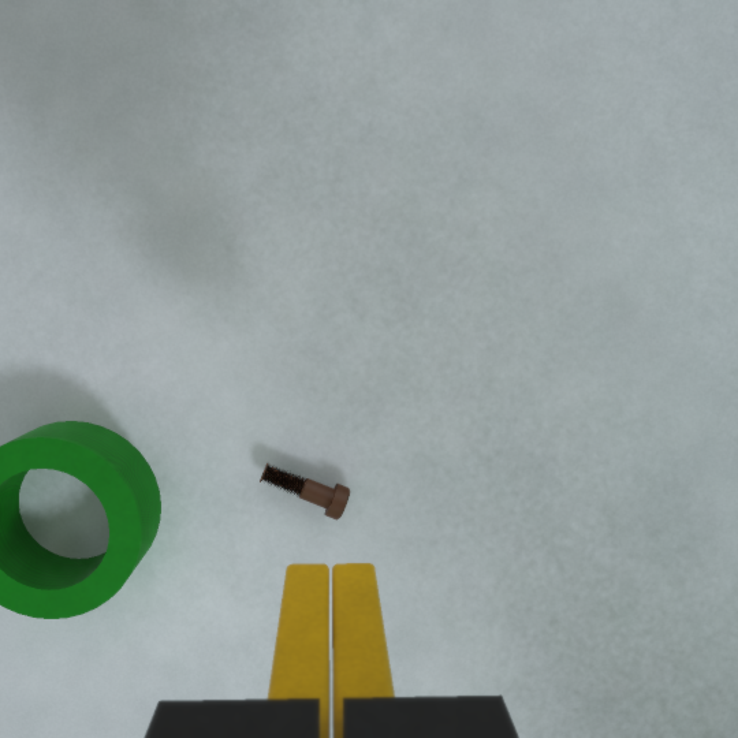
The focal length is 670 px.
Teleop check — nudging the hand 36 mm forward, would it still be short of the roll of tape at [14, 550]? Yes.
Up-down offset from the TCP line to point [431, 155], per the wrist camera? Up 89 mm.
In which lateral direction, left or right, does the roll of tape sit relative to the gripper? Left.
